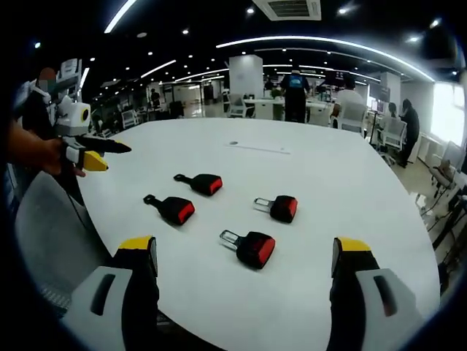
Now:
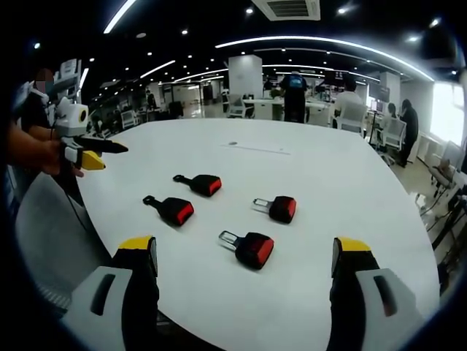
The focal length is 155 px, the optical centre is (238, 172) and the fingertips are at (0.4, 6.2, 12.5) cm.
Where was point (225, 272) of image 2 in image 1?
[225, 271]
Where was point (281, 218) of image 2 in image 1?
[282, 217]
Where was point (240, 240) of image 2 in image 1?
[241, 240]
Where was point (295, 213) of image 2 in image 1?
[297, 212]
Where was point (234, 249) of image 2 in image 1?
[235, 249]
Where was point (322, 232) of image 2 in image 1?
[322, 231]
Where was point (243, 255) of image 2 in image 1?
[244, 255]
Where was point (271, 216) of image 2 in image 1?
[272, 215]
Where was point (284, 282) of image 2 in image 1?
[283, 283]
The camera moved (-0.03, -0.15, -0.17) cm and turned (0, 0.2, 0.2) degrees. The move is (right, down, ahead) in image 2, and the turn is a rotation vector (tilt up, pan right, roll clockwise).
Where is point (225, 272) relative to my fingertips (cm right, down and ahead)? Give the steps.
Same point in image 1: (225, 271)
Lens distortion: too large to triangulate
Depth ~ 20.7 cm
Right of the camera ~ -2.1 cm
Down from the camera ~ 15.7 cm
Offset = (right, down, depth) - fingertips = (-2.1, 15.7, 20.7) - (0.4, 6.2, 12.5) = (-2.5, 9.5, 8.2) cm
Would closing now pinch that exact spot? no
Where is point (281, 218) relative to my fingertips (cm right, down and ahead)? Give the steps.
Same point in image 1: (282, 217)
Lens distortion: small
Without the rotation = (282, 217) rotated by (0, -0.2, -0.2) degrees = (282, 217)
Shift in x = 282 - 281 = 1 px, too small to triangulate
Depth ~ 29.1 cm
Right of the camera ~ 8.6 cm
Down from the camera ~ 9.1 cm
Offset = (right, down, depth) - fingertips = (8.6, 9.1, 29.1) - (0.4, 6.2, 12.5) = (8.2, 2.9, 16.6) cm
Would closing now pinch that exact spot? no
